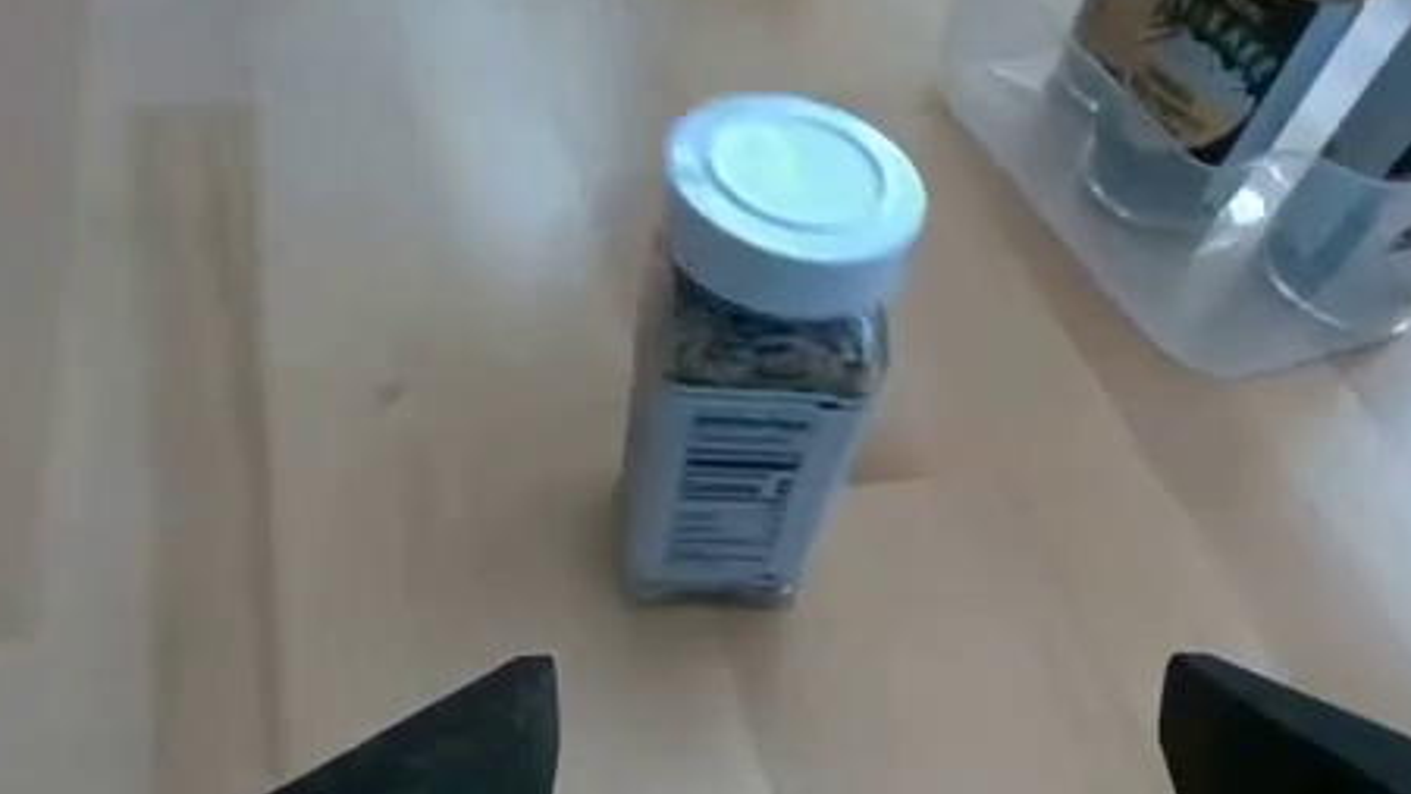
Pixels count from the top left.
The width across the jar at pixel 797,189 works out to 4.7cm.
